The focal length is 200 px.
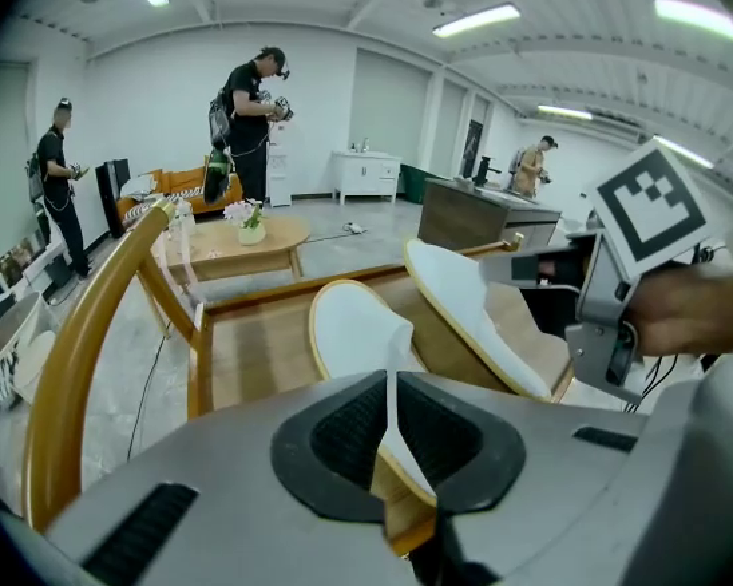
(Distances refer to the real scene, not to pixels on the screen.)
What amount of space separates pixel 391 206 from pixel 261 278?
2405 mm

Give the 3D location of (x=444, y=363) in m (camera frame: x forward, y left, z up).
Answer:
(0.219, -0.089, -0.083)

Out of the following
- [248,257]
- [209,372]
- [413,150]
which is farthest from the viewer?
[413,150]

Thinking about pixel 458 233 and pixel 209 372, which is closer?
pixel 209 372

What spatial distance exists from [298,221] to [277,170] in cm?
200.6

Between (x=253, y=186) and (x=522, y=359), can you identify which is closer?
(x=522, y=359)

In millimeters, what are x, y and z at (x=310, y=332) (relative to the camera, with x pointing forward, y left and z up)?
(227, 63, -45)

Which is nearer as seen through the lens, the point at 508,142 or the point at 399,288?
the point at 399,288

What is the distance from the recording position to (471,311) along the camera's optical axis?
0.667 ft

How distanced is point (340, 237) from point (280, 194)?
1.407 metres

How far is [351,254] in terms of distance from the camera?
175.8 cm

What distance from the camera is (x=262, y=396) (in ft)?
0.578

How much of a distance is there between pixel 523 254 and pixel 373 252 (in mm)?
1734

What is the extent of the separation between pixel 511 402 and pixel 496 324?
24.3cm

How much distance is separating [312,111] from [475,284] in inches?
133.77

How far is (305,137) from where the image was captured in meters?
2.443

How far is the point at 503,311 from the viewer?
286 millimetres

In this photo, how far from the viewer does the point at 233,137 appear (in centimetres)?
102.7

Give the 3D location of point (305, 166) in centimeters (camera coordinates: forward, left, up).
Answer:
(272.2, 96.8, 190.4)

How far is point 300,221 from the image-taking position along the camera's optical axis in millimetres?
1079

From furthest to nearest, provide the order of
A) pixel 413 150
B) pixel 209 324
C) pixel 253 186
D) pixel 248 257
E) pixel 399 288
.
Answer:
pixel 413 150 > pixel 253 186 > pixel 248 257 > pixel 399 288 > pixel 209 324

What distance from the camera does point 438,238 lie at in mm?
949

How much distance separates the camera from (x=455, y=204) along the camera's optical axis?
2.578 feet
